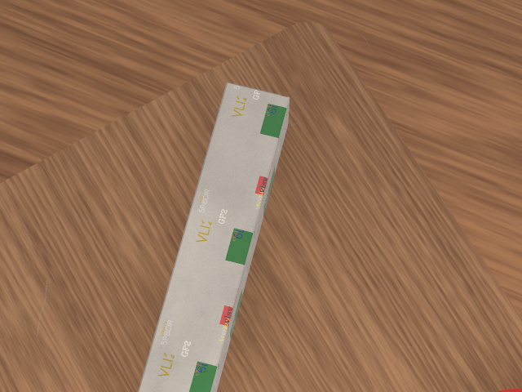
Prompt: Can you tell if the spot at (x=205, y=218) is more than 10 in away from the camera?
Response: yes

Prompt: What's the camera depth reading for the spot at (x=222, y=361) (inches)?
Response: 27.9

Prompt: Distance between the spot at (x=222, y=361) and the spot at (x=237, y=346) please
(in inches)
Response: 1.0

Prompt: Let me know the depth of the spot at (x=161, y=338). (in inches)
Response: 27.0

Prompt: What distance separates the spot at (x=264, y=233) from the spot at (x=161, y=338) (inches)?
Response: 4.1

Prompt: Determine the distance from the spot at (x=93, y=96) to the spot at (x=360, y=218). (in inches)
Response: 7.3

